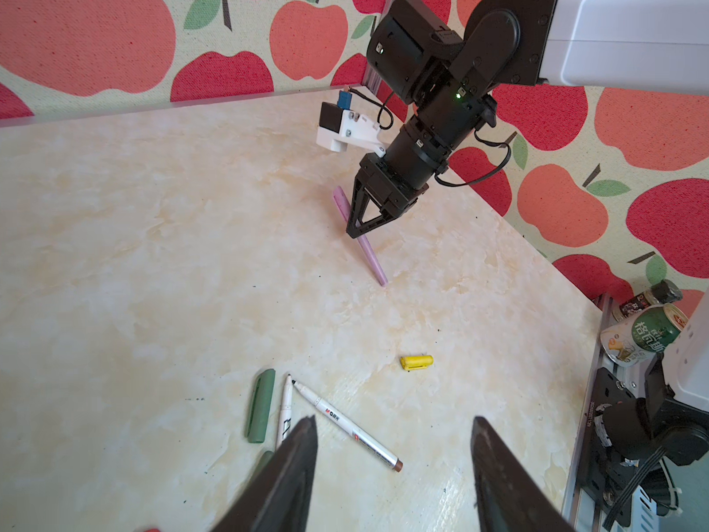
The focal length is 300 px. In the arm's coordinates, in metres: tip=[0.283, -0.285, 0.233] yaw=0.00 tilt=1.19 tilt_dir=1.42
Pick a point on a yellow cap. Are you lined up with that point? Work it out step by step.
Yellow cap: at (413, 362)
Going straight down, the gripper lands at: (295, 492)
Offset right in the image ≈ 0.112 m
Offset up in the image ≈ 0.118 m
Image right, in the arm's axes = (cos(yaw), sin(yaw)) = (cos(0.00), sin(0.00)) = (1.000, 0.000)
Image up, in the arm's axes = (-sin(yaw), cos(yaw)) = (0.000, 1.000)
Move = offset right * image right + offset up * image up = 0.112 * (1.000, 0.000) + 0.118 * (0.000, 1.000) = (0.112, 0.118) m
Goal = tip + move = (0.283, -0.285) + (0.112, 0.118) = (0.395, -0.167) m
Distance to move = sqrt(0.112^2 + 0.118^2) = 0.163 m
Lined up (within 0.02 m)? 0.163 >= 0.02, so no
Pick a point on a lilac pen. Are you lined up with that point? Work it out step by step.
Lilac pen: at (342, 202)
Going straight down, the gripper lands at: (295, 492)
Offset right in the image ≈ 0.000 m
Offset up in the image ≈ 0.328 m
Image right, in the arm's axes = (cos(yaw), sin(yaw)) = (cos(0.00), sin(0.00)) = (1.000, 0.000)
Image up, in the arm's axes = (-sin(yaw), cos(yaw)) = (0.000, 1.000)
Move = offset right * image right + offset up * image up = 0.000 * (1.000, 0.000) + 0.328 * (0.000, 1.000) = (0.000, 0.328) m
Goal = tip + move = (0.283, -0.285) + (0.000, 0.328) = (0.283, 0.043) m
Distance to move = sqrt(0.000^2 + 0.328^2) = 0.328 m
Lined up (within 0.02 m)? 0.328 >= 0.02, so no
